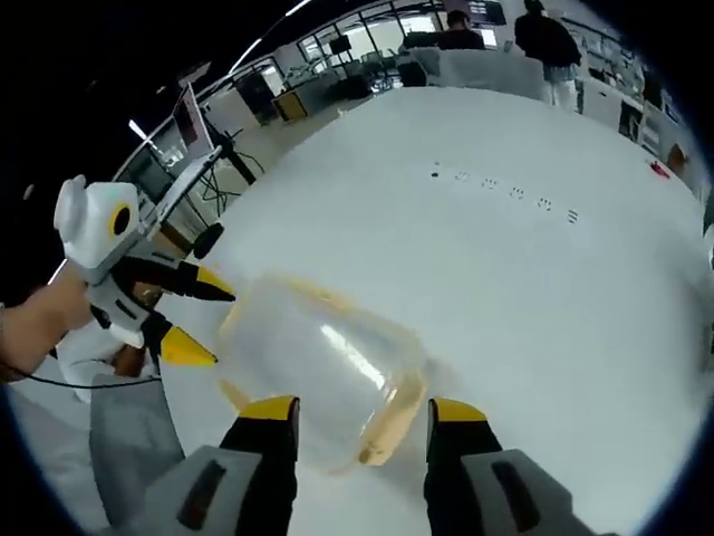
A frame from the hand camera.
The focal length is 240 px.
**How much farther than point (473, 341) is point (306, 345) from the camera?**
6.0cm

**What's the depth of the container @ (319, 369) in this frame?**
22.5cm

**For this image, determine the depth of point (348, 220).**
32.6cm

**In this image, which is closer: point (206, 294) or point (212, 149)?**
Point (206, 294)

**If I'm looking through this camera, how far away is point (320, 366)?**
22.6cm

